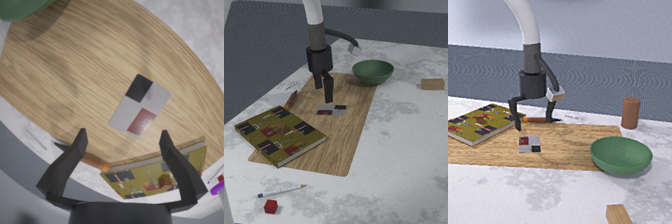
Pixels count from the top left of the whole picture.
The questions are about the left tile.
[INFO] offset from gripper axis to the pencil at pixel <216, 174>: Right by 10.6 in and down by 7.3 in.
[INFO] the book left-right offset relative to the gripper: Right by 2.1 in.
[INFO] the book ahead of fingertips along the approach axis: 0.9 in.
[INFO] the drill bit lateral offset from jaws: Left by 6.8 in.
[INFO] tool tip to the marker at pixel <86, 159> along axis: 1.1 in.
